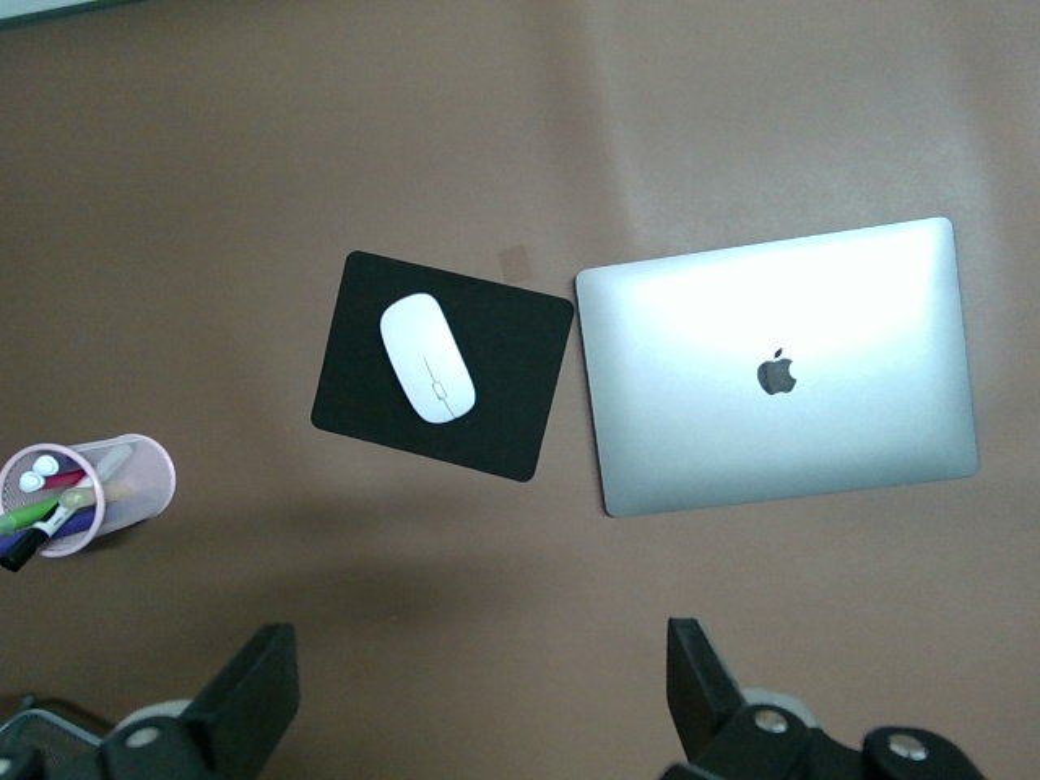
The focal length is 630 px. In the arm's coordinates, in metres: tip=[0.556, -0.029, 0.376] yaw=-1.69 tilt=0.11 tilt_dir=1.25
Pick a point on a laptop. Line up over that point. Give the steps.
Laptop: at (782, 369)
Where the gripper would land: (563, 440)
Error right in the image: about 0.180 m
Error up in the image: about 0.058 m
Image right, in the arm's axes = (cos(yaw), sin(yaw)) = (cos(-1.69), sin(-1.69)) = (-0.119, -0.993)
Image up, in the arm's axes = (-sin(yaw), cos(yaw)) = (0.993, -0.119)
Move = error right * image right + error up * image up = 0.180 * (-0.119, -0.993) + 0.058 * (0.993, -0.119) = (0.036, -0.186) m
Target = tip + move = (0.556, -0.029) + (0.036, -0.186) = (0.592, -0.215) m
Length of the move = sqrt(0.036^2 + (-0.186)^2) = 0.189 m
Lined up already (within 0.02 m)? 0.189 >= 0.02, so no
